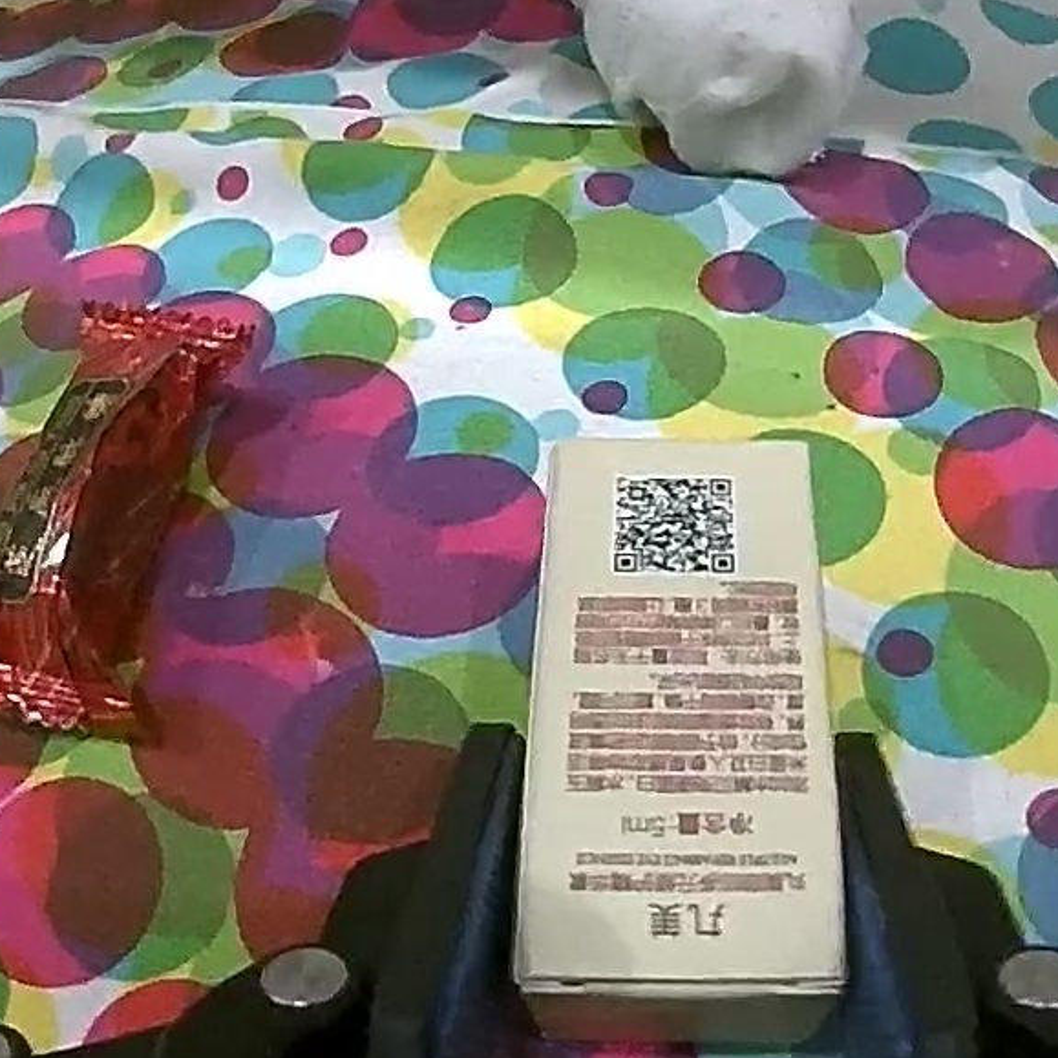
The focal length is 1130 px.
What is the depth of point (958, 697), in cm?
13.9
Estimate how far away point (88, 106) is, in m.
0.221
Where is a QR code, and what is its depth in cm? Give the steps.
Location: (675, 527)
Edges: (613, 526), (733, 526)
Size in pixels = 733 - 613 = 120 px
Actual size ~ 1.3 cm
Depth = focal length * actual size / size in pixels = 1130 * 1.3 / 120 = 12.2 cm
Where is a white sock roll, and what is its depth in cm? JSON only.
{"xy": [722, 55], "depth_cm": 18.1}
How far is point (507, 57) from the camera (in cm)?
23.0
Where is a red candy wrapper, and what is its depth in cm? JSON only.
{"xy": [92, 521], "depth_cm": 13.2}
